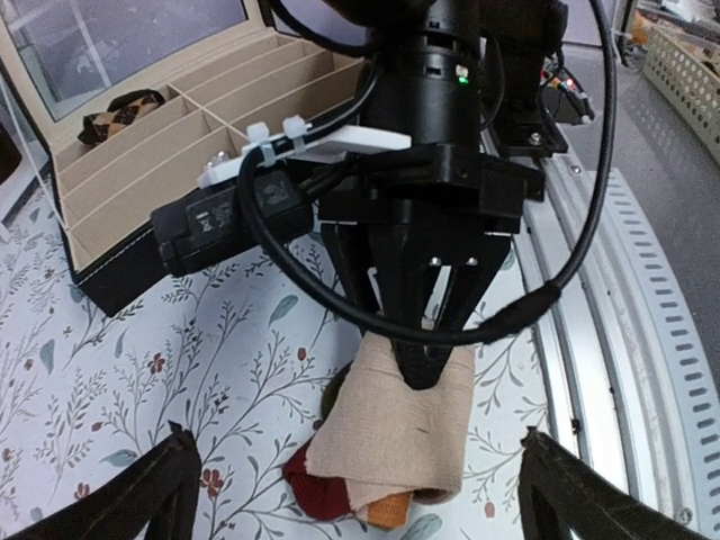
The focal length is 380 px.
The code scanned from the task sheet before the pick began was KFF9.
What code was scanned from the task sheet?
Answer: KFF9
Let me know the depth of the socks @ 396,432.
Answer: 14.1 centimetres
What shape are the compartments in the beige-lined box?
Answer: Long and rectangular
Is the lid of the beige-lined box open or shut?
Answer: The lid is open.
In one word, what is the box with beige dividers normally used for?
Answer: Storage
